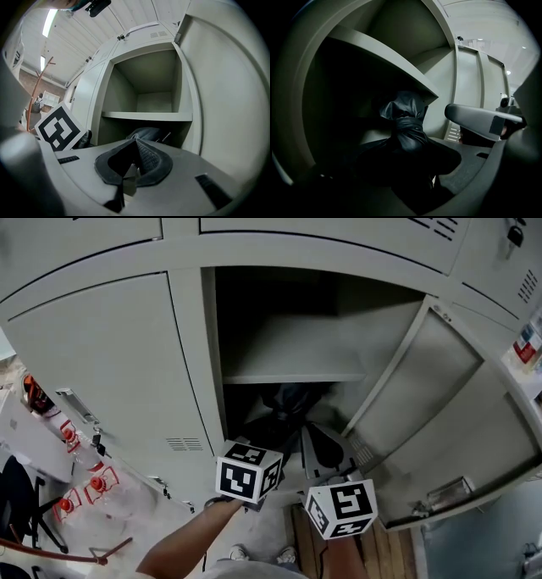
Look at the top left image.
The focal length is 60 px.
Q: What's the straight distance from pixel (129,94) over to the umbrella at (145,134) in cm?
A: 33.9
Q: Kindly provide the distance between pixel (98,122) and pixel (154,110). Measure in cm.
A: 42.5
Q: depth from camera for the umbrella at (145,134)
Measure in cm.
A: 14.5
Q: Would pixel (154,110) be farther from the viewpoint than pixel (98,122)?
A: yep
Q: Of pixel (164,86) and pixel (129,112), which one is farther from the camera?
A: pixel (164,86)
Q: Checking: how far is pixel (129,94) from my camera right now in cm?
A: 43.8
